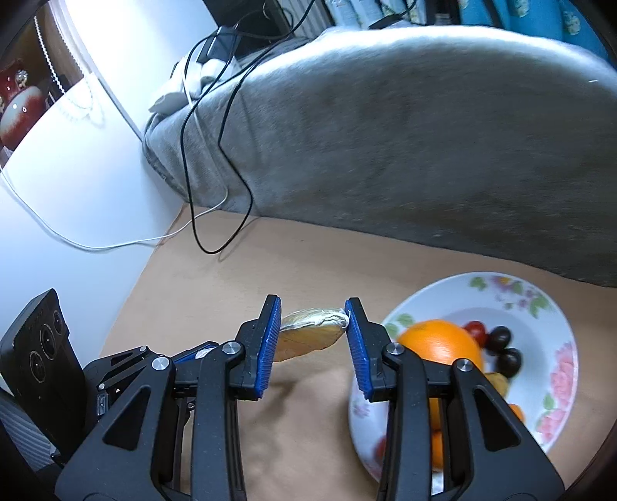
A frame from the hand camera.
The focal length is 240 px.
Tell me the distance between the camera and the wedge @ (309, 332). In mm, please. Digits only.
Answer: 113
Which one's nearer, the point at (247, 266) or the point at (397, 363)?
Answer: point at (397, 363)
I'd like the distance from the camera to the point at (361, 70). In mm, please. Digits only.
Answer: 110
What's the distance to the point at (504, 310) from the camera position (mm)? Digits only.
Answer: 133
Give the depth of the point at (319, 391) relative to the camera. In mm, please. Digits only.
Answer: 172
